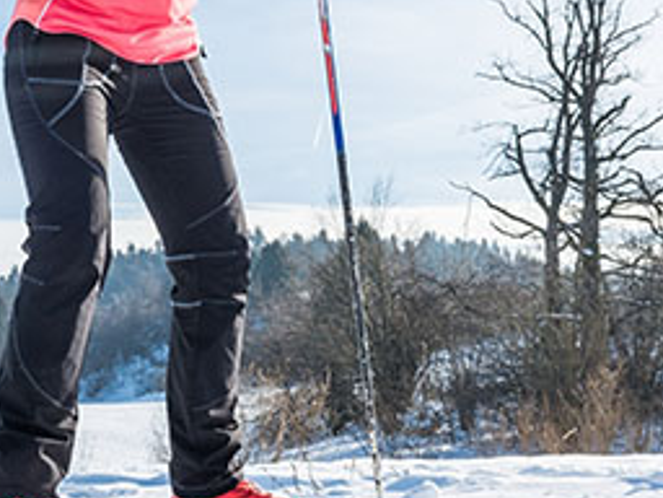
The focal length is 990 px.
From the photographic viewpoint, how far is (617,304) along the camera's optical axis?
13.5 m

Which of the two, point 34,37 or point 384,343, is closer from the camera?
point 34,37

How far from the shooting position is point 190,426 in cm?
233

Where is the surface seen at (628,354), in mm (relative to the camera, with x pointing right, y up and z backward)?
(3568, -1223, -13050)

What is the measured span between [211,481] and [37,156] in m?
0.85

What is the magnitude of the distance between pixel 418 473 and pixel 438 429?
842cm

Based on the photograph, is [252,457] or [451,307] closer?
[252,457]

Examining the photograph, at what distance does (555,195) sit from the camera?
50.3 ft

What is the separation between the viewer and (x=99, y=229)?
197 cm

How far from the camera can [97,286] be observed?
2.01m

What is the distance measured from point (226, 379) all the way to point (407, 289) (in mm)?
12247

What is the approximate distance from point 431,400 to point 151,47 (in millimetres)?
11287

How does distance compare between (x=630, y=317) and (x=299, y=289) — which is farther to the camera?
(x=299, y=289)

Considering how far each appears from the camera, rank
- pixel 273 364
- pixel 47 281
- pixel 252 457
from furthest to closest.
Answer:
pixel 273 364, pixel 252 457, pixel 47 281

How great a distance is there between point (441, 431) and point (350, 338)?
2.57 meters

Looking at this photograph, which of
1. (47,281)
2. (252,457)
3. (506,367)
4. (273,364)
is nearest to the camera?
(47,281)

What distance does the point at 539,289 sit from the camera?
13.3m

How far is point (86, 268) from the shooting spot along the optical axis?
6.36 ft

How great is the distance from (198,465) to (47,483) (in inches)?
17.8

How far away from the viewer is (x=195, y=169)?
89.2 inches

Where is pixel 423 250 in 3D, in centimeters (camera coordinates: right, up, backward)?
(147, 2, -1696)

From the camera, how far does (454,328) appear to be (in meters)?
13.9

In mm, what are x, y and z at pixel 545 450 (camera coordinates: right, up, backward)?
(1459, -1373, -7477)
